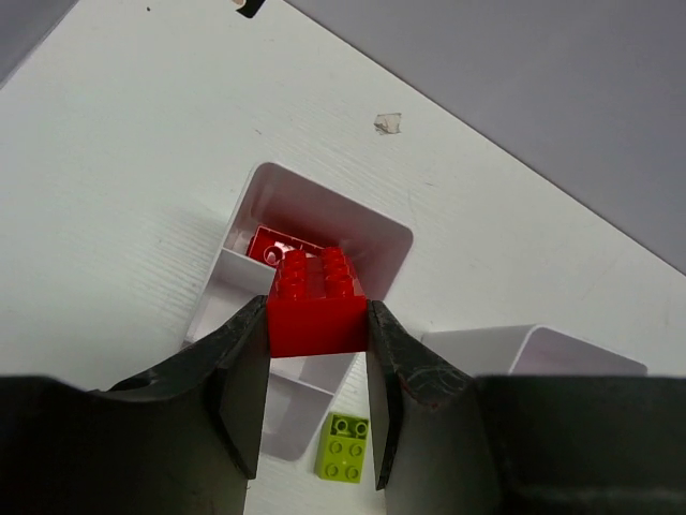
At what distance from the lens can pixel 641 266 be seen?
1.522 feet

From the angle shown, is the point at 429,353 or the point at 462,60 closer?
the point at 429,353

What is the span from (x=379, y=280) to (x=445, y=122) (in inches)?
9.48

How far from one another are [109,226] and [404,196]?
0.811ft

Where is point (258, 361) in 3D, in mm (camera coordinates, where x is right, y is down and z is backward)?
(-21, 28, -117)

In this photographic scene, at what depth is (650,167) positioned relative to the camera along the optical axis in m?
0.376

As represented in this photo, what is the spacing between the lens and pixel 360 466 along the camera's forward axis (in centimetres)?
31.6

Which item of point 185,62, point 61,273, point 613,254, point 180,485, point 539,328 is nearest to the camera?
point 180,485

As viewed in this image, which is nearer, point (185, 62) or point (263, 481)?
point (263, 481)

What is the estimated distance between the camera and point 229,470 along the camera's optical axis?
0.288ft

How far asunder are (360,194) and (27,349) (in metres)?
0.278

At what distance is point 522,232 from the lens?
423 millimetres

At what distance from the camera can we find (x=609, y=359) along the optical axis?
0.883 feet

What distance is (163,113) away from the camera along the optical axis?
337mm

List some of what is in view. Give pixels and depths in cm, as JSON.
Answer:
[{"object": "red brick", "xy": [318, 284], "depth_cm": 15.2}]

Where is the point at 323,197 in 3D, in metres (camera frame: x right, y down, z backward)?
(-0.006, -0.035, -0.230)

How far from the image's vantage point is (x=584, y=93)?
0.341 m

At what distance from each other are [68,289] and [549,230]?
0.438m
